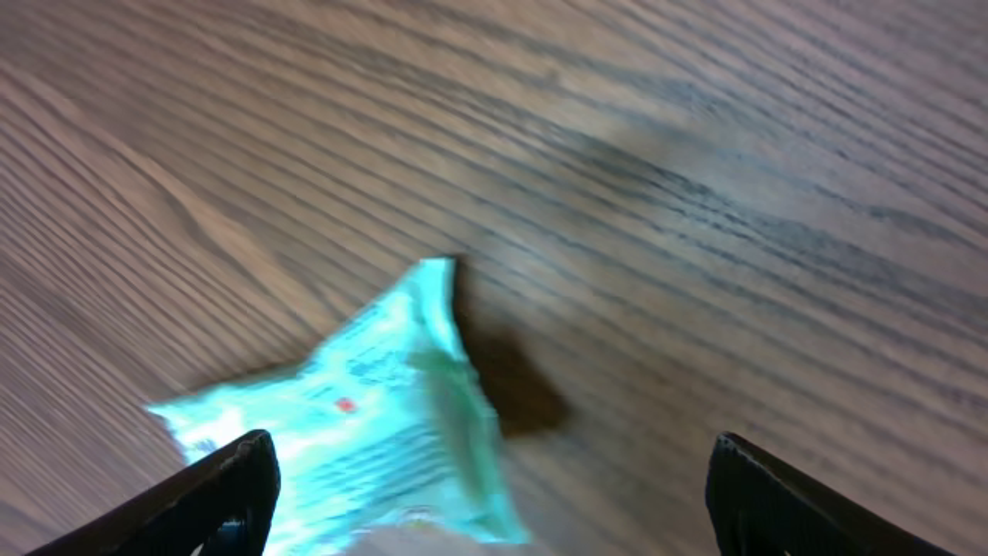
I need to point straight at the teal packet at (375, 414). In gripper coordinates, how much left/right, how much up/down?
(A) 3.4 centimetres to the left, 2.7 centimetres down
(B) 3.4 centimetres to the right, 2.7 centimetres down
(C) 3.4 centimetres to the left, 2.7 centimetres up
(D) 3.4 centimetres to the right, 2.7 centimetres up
A
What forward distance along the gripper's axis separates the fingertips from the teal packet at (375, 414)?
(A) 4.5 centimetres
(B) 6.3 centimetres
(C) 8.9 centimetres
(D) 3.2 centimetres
A
